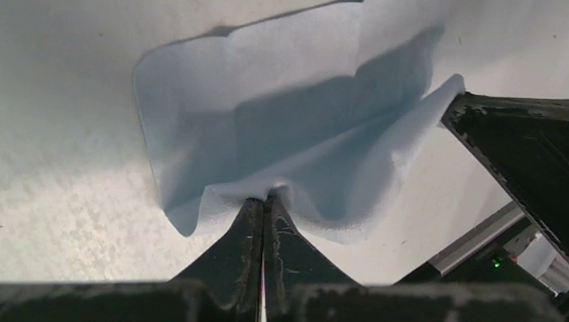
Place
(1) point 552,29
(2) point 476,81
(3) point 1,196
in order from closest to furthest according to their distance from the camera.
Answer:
(3) point 1,196 < (2) point 476,81 < (1) point 552,29

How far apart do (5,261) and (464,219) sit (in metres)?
0.332

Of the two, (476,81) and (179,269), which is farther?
(476,81)

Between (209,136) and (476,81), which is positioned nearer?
(209,136)

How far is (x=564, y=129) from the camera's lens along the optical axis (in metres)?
0.171

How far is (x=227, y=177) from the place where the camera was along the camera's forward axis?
0.552ft

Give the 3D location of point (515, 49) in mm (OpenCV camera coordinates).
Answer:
(132, -64, 251)

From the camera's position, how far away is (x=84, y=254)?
14.8 cm

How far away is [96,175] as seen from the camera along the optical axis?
0.437 ft

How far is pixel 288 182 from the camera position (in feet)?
0.559

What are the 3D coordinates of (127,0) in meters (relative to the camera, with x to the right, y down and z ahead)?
(-0.041, -0.042, 0.110)

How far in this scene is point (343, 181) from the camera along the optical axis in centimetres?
18.2

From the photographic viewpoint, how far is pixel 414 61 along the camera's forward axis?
0.198 m

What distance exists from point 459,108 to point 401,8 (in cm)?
4.8

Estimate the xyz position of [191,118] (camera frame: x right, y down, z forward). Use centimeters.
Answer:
(-3.1, -1.4, 14.3)

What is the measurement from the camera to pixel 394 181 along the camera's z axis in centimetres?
18.7

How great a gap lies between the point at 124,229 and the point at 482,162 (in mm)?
148

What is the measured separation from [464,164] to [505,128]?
0.125m

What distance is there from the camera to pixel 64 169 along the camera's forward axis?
126 millimetres

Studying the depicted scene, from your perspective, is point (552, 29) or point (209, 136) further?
point (552, 29)

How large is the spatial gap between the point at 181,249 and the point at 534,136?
14.9cm

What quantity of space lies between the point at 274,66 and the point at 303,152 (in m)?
0.047

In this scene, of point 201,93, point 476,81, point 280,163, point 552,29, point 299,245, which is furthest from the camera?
point 552,29
